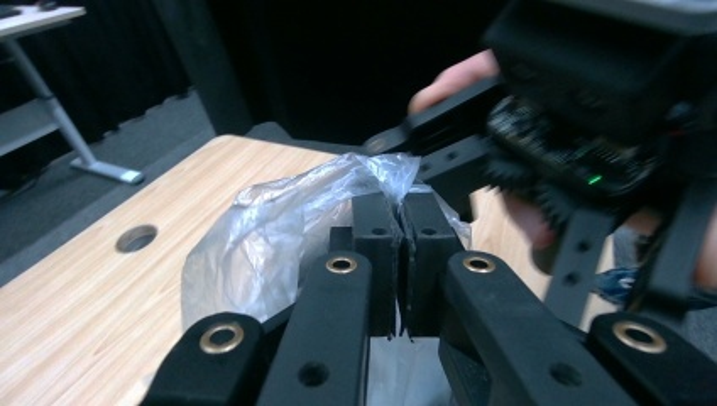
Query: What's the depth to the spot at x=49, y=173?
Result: Maybe 191.7 cm.
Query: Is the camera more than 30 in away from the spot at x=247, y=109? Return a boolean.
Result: True
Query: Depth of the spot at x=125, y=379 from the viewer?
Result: Looks like 31.4 cm.
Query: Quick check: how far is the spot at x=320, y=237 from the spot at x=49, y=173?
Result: My estimate is 242.7 cm.
